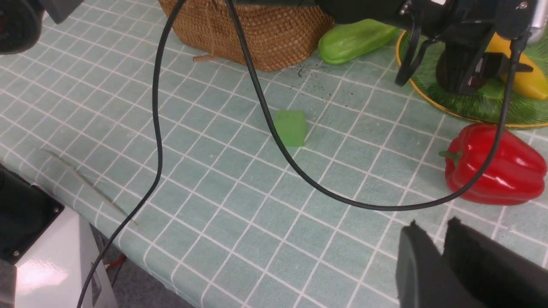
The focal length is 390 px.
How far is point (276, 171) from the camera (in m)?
0.495
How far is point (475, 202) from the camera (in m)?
0.409
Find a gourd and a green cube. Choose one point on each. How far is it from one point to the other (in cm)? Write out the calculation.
Gourd: at (355, 38), depth ≈ 53.0 cm
Green cube: at (291, 127), depth ≈ 48.5 cm
Gap across the image ≈ 15.3 cm
Depth gap = 53.0 - 48.5 = 4.5 cm
Total distance = √(gap across the image² + depth gap²) = √(15.3² + 4.5²) = 15.9 cm
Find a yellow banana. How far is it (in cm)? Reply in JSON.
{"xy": [524, 81], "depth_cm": 45.4}
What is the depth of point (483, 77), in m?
0.406
